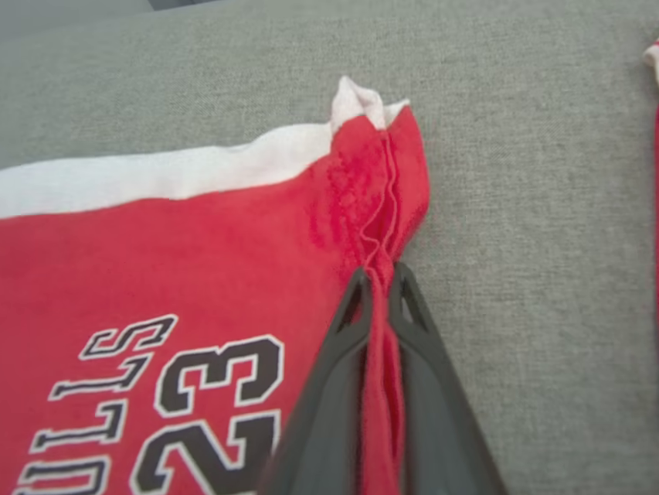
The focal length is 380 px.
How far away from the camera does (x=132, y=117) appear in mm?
175

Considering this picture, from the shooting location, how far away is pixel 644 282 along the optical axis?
102 millimetres

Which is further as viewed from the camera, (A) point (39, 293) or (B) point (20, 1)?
(B) point (20, 1)

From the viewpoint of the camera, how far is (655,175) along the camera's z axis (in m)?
0.112

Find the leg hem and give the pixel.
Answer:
[386, 184]

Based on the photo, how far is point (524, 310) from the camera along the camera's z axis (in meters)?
0.107

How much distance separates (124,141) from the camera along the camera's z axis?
169mm

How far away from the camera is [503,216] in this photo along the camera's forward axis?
11.9 centimetres

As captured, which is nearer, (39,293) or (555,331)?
(555,331)

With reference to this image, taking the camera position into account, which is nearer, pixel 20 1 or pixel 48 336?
pixel 48 336

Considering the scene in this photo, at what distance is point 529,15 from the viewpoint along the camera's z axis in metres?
0.154

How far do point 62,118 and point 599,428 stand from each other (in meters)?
0.240

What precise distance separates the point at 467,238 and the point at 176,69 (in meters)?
0.157

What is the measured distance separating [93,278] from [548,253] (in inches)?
5.62

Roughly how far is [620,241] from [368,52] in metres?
0.123

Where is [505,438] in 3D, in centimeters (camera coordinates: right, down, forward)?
(4.6, 5.0, 9.6)

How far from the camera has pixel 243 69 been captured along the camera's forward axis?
0.174 metres

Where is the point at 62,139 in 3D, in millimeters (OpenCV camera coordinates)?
(-119, -48, 178)
